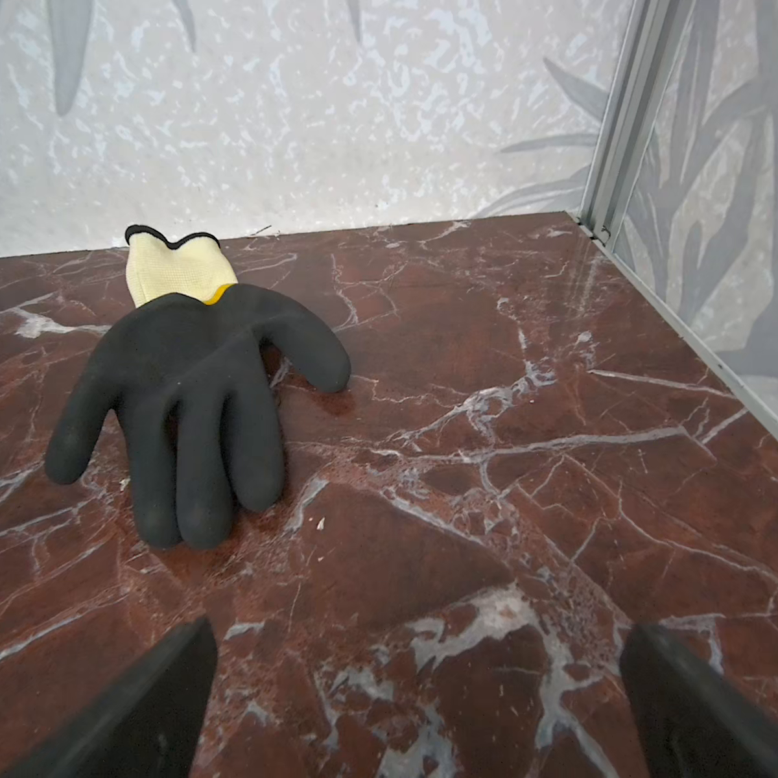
Is the separation between the marble at x=540, y=487 and the tool tip below 6 cm? Answer: No
